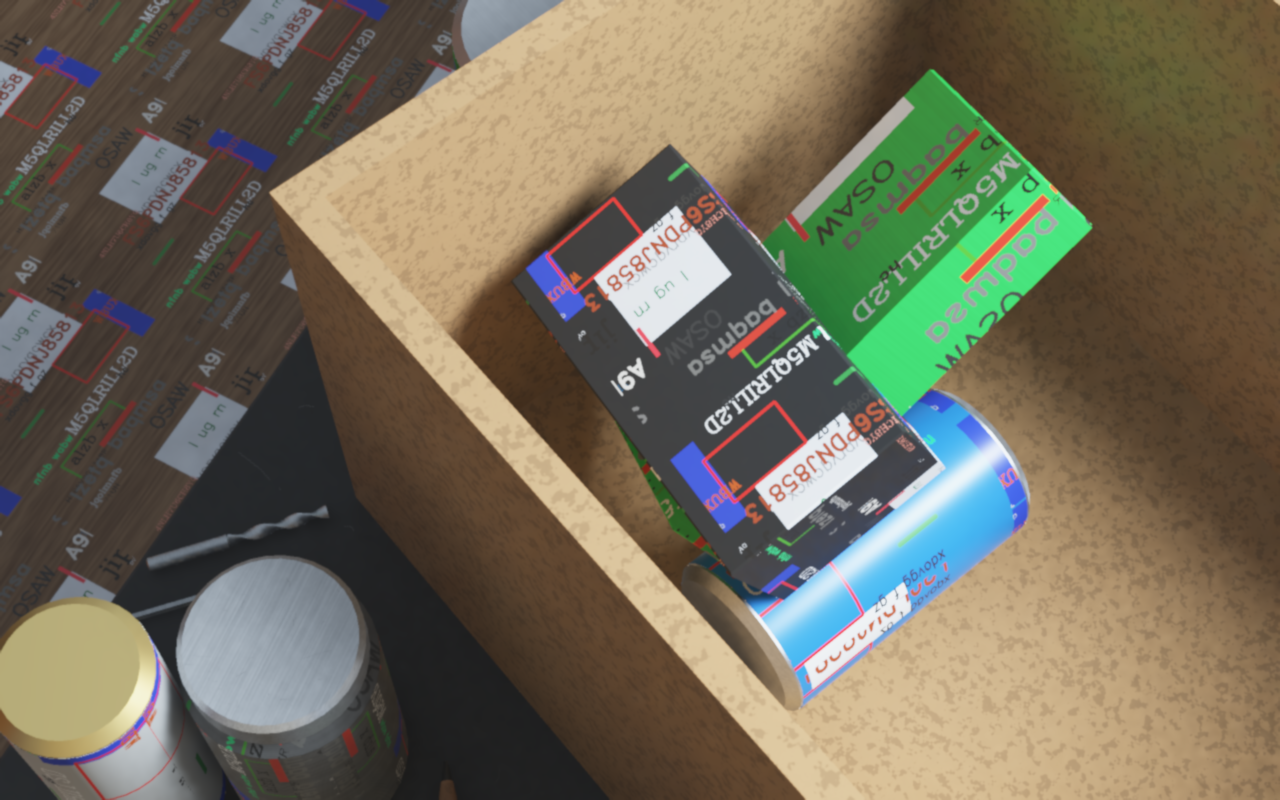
Grasp planning: width of the box at (x=724, y=377)? Tell me briefly.
Answer: The true width of the box at (x=724, y=377) is 7.4 cm.
Tell me the distance between the jar at (x=291, y=684) and the drill bit at (x=230, y=540). Use a full sentence.
Answer: The actual distance between the jar at (x=291, y=684) and the drill bit at (x=230, y=540) is close to 16.2 cm.
Nearer to camera: the box at (x=724, y=377), or the drill bit at (x=230, y=540)? Use a full sentence.
Answer: Comparing the box at (x=724, y=377) with the drill bit at (x=230, y=540), the nearer to the camera is the box.
How far is the jar from where the picture was taken? Tell me briefly.
Answer: The depth of the jar is 65.1 cm.
What length does the box at (x=724, y=377) have? Use a full sentence.
Answer: In the real world, the longest dimension of the box at (x=724, y=377) is about 14.5 cm.
